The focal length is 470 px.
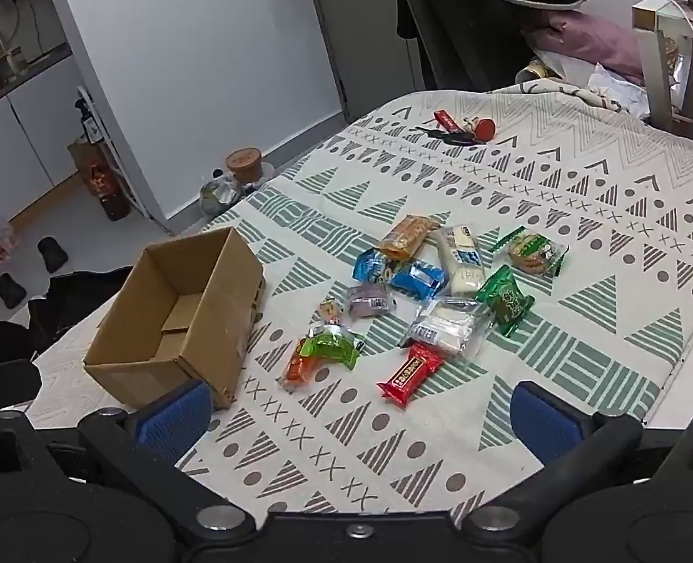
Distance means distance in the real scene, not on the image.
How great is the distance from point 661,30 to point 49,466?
77.9 cm

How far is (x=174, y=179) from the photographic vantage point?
159.6 centimetres

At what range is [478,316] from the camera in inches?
17.59

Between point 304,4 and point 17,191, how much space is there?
6.166 feet

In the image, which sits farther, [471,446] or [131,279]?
[131,279]

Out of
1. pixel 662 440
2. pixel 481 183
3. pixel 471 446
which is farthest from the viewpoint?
pixel 481 183

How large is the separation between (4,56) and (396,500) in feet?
9.12

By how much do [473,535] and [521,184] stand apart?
0.64 metres

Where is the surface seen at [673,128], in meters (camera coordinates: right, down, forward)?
(0.664, -0.308, 0.741)

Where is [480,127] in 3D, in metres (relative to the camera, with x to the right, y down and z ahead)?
(0.221, -0.255, 0.721)

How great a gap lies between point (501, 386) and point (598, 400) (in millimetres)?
92

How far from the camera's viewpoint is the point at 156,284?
60.0cm

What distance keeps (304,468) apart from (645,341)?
345 mm

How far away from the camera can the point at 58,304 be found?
3.712 ft

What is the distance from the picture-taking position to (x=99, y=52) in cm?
121.6

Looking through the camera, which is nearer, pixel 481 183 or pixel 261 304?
pixel 261 304

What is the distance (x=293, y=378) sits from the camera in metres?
0.46

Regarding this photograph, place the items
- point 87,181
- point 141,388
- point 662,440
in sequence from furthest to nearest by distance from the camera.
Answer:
point 87,181 → point 141,388 → point 662,440

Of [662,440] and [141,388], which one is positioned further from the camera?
[141,388]

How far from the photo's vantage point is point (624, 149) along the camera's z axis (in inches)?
23.66

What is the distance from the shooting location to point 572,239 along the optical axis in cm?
50.6

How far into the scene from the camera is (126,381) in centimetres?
45.2

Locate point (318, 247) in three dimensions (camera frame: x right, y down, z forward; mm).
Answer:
(-38, -47, 641)
